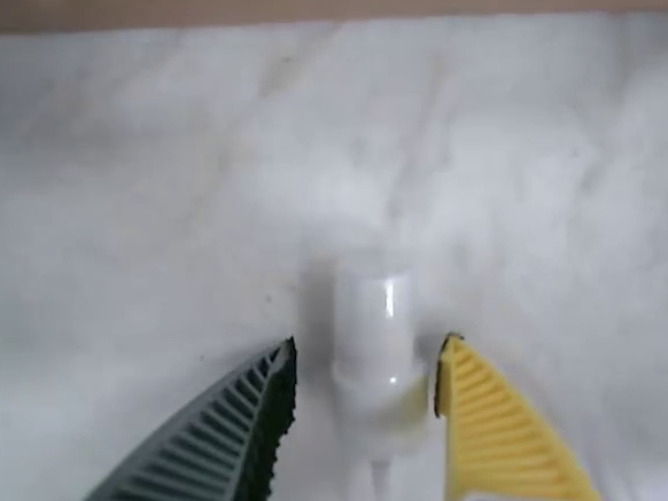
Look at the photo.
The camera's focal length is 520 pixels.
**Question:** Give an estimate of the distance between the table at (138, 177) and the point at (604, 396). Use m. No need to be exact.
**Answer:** The distance is about 0.14 m.

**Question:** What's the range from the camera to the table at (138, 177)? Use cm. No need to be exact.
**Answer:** The depth is 12 cm.

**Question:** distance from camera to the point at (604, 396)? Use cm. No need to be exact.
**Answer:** Somewhere near 15 cm.

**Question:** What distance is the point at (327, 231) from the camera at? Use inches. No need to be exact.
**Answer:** I'd say 5 in.

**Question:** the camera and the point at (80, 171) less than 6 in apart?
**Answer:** Yes.

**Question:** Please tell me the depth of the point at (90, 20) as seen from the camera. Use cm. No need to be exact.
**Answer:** Maybe 11 cm.

